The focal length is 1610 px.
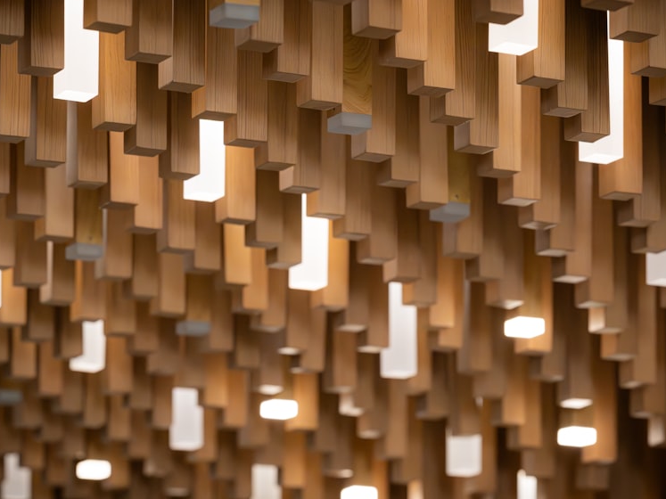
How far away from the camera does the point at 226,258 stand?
4342 mm

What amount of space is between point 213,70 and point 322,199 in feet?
1.96

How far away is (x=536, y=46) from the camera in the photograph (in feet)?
10.4

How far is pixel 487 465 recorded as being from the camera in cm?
558

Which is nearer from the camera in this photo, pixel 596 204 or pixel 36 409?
pixel 596 204

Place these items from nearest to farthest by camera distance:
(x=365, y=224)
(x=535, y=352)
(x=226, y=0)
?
(x=226, y=0)
(x=365, y=224)
(x=535, y=352)

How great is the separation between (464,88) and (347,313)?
1.37 m

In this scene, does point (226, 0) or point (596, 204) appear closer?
point (226, 0)

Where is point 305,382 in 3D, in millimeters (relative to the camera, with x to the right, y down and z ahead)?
(-92, 445, 5365)

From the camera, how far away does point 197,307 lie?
466 cm

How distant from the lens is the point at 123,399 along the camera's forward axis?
543 centimetres

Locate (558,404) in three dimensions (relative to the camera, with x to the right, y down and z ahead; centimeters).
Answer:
(71, 49, 510)

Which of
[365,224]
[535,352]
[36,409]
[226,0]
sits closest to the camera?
[226,0]

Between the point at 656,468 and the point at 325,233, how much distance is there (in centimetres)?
181

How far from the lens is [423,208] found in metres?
3.82

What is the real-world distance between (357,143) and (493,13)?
55 centimetres

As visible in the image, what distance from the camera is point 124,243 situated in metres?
4.33

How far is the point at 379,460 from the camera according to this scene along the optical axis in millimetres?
5662

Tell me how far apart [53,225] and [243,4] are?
3.85 feet

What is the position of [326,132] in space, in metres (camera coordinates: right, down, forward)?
(-0.01, -0.28, 3.81)

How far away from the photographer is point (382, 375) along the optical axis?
4.98 metres

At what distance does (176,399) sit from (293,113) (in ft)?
7.58
